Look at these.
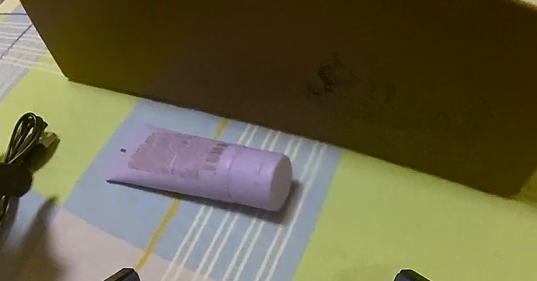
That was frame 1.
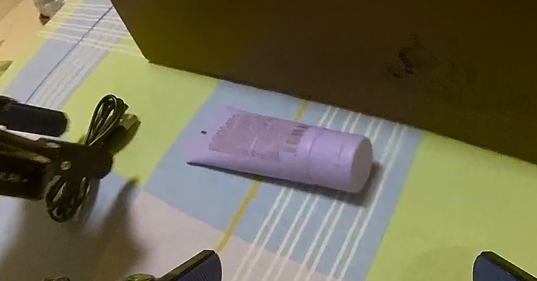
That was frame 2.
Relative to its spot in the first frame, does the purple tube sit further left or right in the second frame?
right
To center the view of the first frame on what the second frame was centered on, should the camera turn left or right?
left
